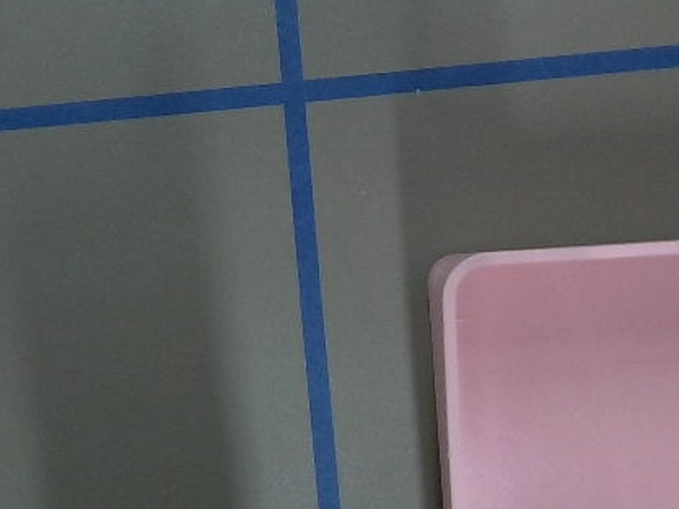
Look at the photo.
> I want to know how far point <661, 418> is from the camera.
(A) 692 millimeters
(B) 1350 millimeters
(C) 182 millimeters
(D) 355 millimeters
(D)
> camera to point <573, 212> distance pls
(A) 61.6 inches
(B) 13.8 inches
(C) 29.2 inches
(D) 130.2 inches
(B)
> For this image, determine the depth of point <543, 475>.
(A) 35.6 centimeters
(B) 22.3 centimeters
(A)
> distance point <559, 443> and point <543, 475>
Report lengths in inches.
0.7 inches
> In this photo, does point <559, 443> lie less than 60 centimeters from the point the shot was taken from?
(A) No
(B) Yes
(B)
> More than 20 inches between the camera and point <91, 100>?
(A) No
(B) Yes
(A)
